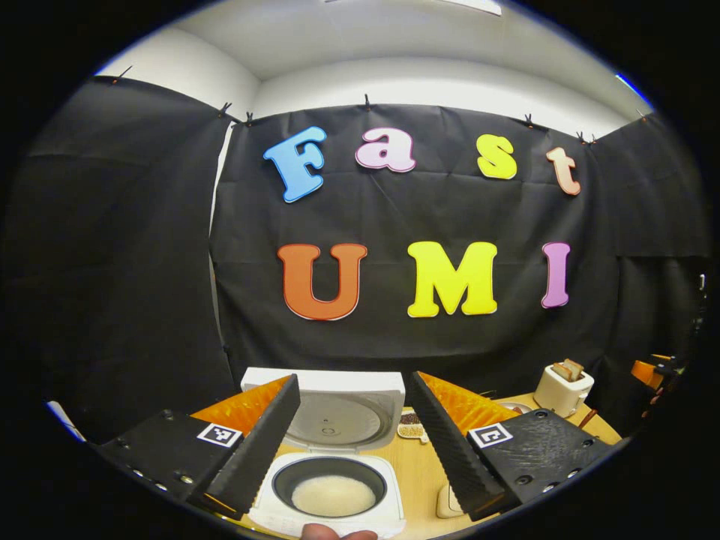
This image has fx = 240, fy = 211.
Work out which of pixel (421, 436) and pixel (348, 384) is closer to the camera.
pixel (348, 384)

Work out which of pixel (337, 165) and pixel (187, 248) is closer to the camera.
pixel (187, 248)

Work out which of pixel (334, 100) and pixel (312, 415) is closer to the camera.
pixel (312, 415)

